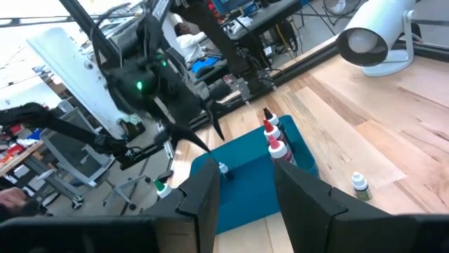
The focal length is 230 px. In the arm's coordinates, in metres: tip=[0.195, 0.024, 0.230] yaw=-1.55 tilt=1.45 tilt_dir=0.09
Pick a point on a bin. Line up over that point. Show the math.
Bin: pixel (245, 175)
Going straight down, the gripper lands: below the image
Offset right in the image: about -0.098 m
Offset up in the image: about 0.312 m
Image right, in the arm's axes = (cos(yaw), sin(yaw)) = (cos(-1.55), sin(-1.55)) = (0.021, -1.000)
Image up, in the arm's axes = (-sin(yaw), cos(yaw)) = (1.000, 0.021)
Move = offset right * image right + offset up * image up = -0.098 * (0.021, -1.000) + 0.312 * (1.000, 0.021) = (0.310, 0.105) m
Target = tip + move = (0.195, 0.024) + (0.310, 0.105) = (0.505, 0.129) m
Length of the move = sqrt(0.310^2 + 0.105^2) = 0.327 m
Lined up before moving (within 0.02 m)? 0.327 >= 0.02, so no
